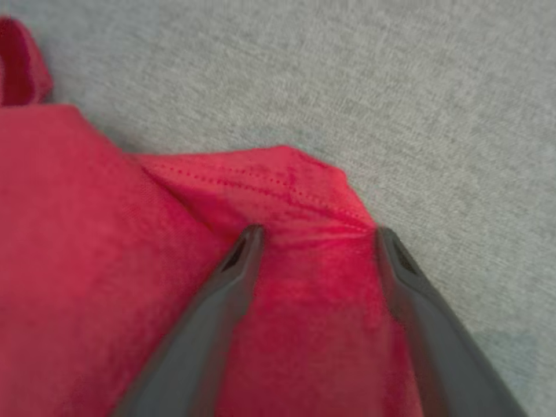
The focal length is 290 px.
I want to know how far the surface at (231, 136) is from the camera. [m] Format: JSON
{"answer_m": 0.089}

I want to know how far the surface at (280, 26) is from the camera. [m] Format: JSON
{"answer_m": 0.085}

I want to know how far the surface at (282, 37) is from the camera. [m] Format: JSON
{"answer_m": 0.085}

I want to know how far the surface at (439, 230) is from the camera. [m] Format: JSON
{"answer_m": 0.088}

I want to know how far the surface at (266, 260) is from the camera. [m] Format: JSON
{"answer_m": 0.094}

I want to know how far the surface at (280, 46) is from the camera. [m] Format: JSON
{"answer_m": 0.086}

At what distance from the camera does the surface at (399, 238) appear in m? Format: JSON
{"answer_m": 0.088}

